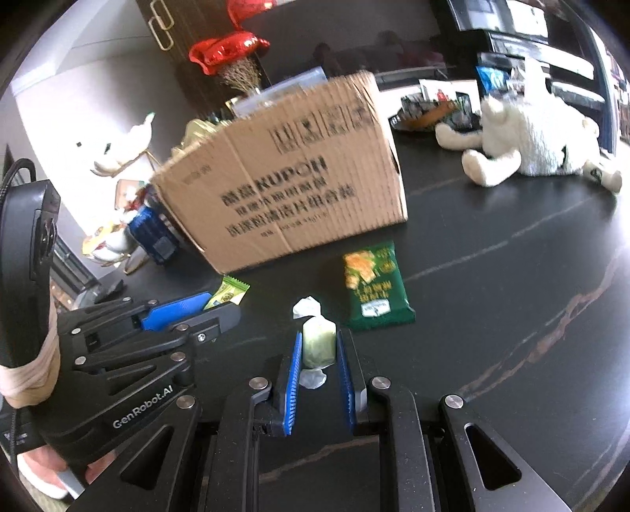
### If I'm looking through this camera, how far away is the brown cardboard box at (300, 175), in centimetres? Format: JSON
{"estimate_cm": 19.9}

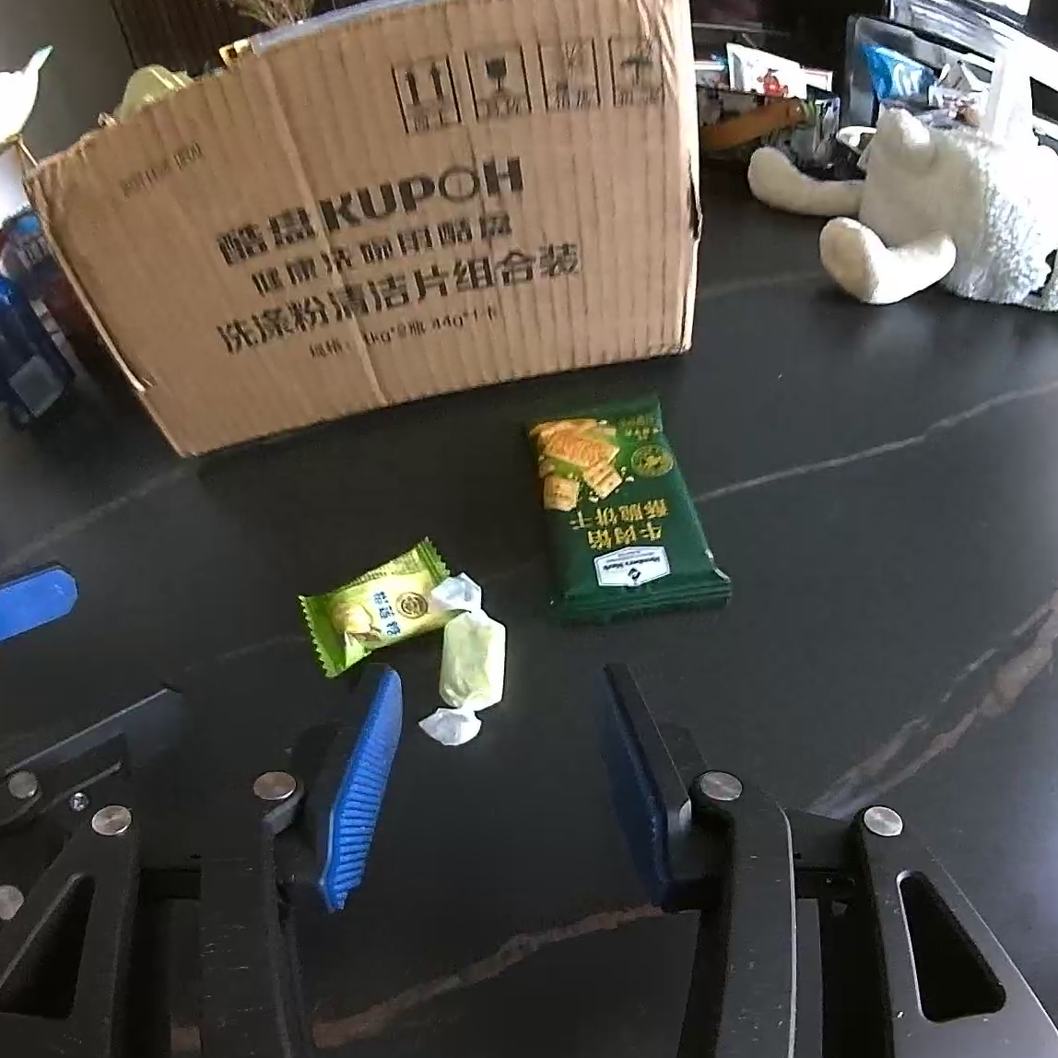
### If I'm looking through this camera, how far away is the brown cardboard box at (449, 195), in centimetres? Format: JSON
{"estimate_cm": 15.9}

